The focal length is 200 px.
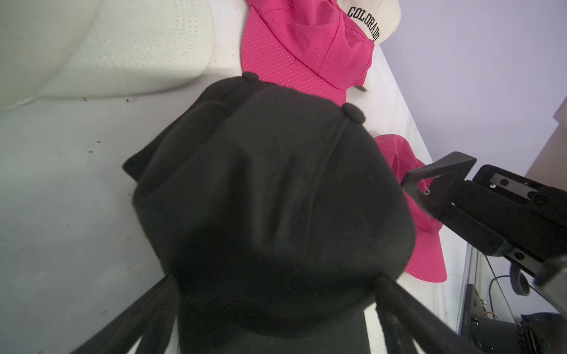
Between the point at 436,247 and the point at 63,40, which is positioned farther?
the point at 436,247

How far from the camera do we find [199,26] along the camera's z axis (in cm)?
17.9

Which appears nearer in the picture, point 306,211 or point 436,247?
point 306,211

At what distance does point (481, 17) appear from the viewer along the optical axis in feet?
1.484

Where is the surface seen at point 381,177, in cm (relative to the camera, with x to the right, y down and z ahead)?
(5.0, 0.1, 9.8)

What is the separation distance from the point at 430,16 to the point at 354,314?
0.703m

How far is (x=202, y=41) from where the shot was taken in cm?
17.8

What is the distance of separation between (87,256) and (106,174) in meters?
0.045

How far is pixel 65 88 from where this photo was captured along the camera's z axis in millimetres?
122

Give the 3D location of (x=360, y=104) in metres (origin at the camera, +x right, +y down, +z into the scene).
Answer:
(0.152, -0.122, 0.372)

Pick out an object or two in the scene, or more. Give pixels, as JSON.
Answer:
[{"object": "crown", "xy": [276, 199]}]

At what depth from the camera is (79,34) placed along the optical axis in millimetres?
124

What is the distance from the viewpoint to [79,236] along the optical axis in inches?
4.33

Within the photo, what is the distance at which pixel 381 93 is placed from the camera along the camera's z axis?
0.458 metres

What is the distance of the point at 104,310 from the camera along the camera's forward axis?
0.354 feet

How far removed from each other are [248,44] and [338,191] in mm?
205

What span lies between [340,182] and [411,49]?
0.660 meters

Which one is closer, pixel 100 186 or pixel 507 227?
pixel 100 186
